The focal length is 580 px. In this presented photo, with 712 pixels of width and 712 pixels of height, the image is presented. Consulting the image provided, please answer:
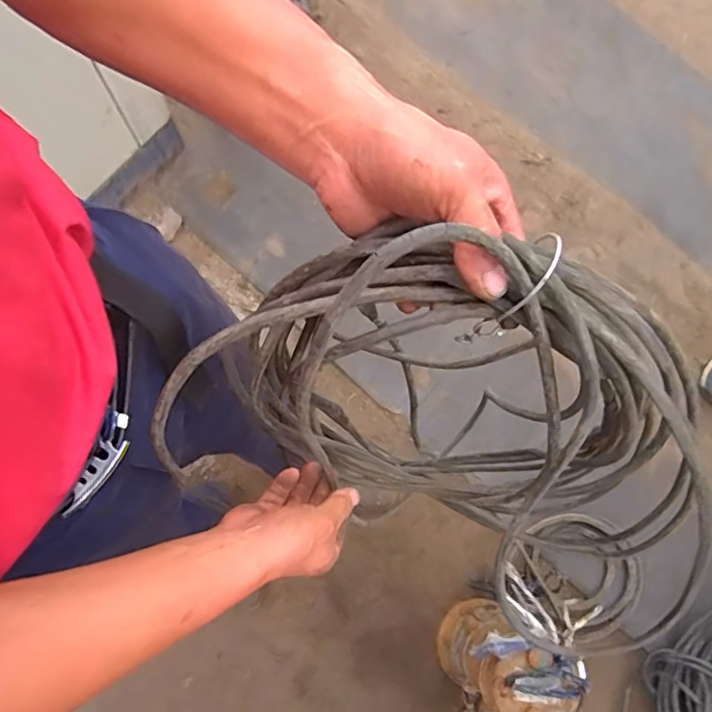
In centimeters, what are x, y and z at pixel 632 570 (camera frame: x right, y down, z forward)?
(59.7, 46.5, 115.6)

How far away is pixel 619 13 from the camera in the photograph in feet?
5.613

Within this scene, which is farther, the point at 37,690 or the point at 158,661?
the point at 158,661

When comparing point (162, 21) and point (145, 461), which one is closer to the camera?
point (162, 21)

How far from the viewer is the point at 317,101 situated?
0.322m

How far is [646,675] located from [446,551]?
1.540ft

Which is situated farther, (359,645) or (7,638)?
(359,645)

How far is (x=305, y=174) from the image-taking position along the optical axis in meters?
0.344

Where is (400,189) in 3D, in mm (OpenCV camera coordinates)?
(23, -79, 308)

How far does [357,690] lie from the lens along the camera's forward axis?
1.134m

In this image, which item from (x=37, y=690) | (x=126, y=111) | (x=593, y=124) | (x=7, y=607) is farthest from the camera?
(x=593, y=124)

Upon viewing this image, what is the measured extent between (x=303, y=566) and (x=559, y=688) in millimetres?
487

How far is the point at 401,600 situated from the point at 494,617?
0.216 m

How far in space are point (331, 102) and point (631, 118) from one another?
1.628 meters

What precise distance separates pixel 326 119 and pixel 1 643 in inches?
12.84

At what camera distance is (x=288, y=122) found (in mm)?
332

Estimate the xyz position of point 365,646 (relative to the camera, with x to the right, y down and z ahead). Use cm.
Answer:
(2.2, 65.1, 119.3)

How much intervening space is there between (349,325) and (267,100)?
0.981m

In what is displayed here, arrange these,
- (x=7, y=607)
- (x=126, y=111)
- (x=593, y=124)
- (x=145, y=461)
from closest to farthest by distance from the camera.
1. (x=7, y=607)
2. (x=145, y=461)
3. (x=126, y=111)
4. (x=593, y=124)

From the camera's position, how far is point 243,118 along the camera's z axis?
34.8cm

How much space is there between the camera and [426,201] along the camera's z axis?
305 millimetres

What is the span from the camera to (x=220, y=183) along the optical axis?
1554mm

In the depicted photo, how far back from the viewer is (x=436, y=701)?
1.090m
